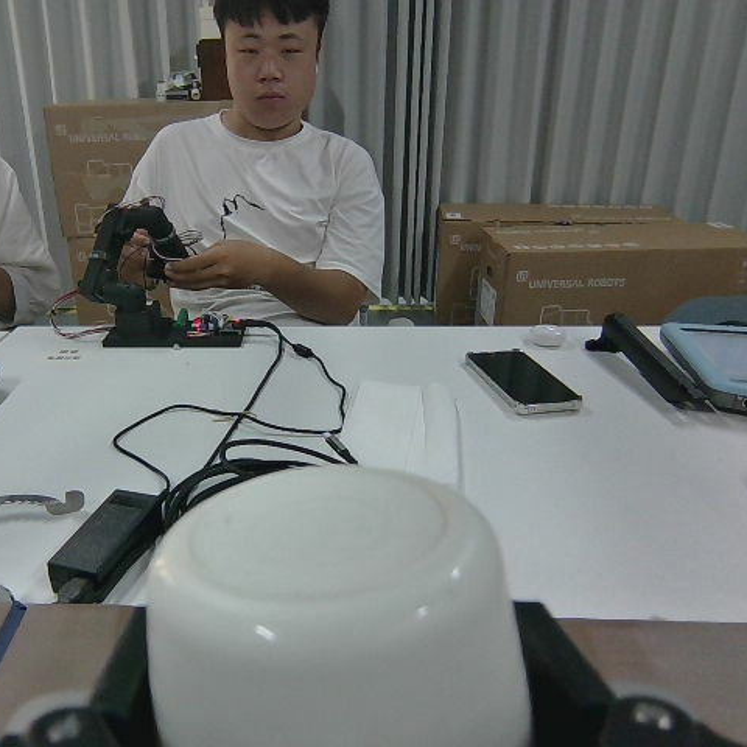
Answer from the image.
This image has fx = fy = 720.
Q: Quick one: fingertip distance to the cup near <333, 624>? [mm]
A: approx. 57 millimeters
